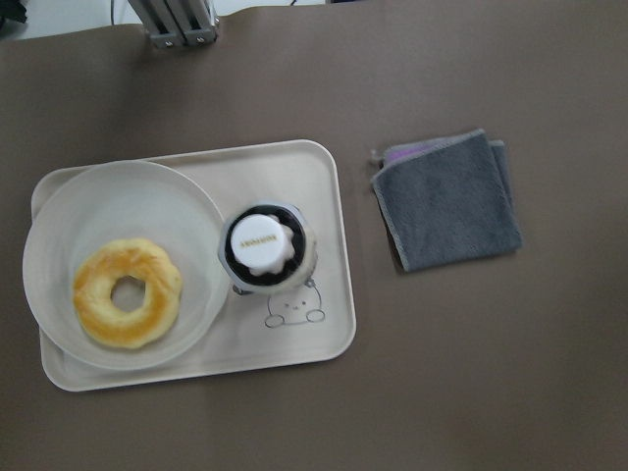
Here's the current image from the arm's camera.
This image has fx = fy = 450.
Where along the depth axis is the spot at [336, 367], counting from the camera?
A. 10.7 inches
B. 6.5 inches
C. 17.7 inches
C. 17.7 inches
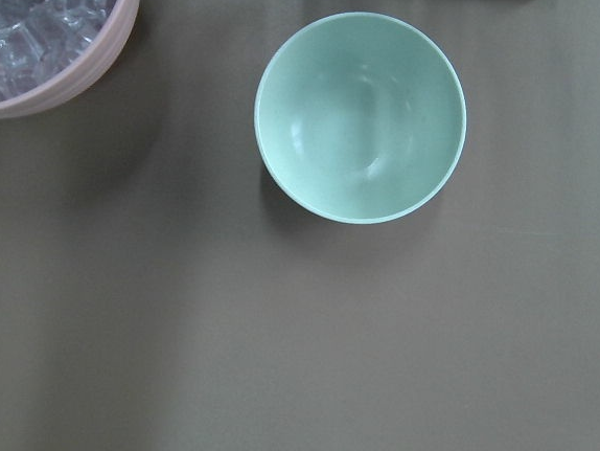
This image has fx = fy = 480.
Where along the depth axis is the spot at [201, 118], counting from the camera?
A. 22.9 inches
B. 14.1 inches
B. 14.1 inches
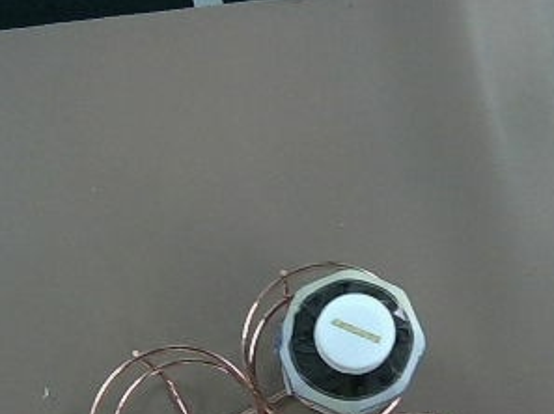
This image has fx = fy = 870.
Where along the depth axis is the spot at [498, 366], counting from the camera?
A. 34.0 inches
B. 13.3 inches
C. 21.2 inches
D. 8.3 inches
C. 21.2 inches
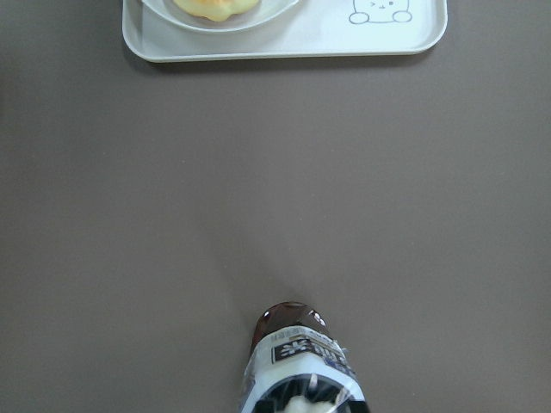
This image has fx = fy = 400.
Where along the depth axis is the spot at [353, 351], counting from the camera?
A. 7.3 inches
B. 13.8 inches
B. 13.8 inches
